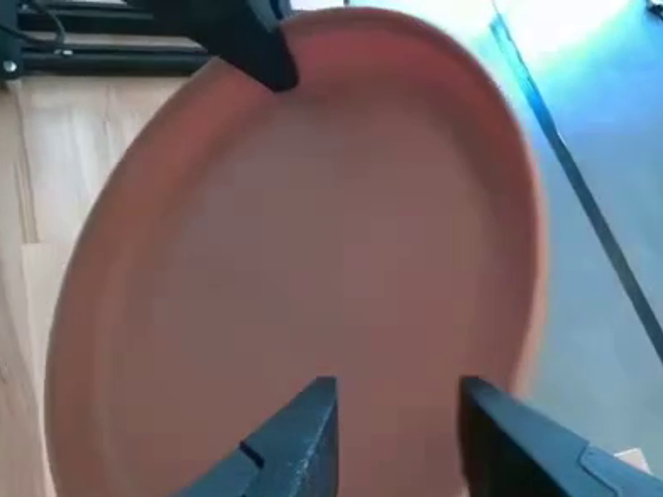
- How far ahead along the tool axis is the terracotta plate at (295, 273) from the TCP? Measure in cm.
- 7.3 centimetres
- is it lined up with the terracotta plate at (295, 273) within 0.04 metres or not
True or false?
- true
